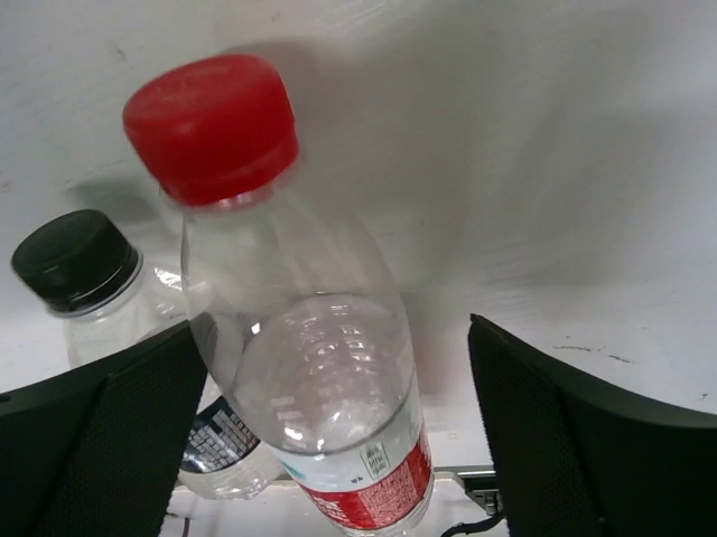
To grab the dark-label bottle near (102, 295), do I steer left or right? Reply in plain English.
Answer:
Left, no doubt.
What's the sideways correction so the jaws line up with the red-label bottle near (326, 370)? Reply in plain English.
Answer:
3 mm left or so.
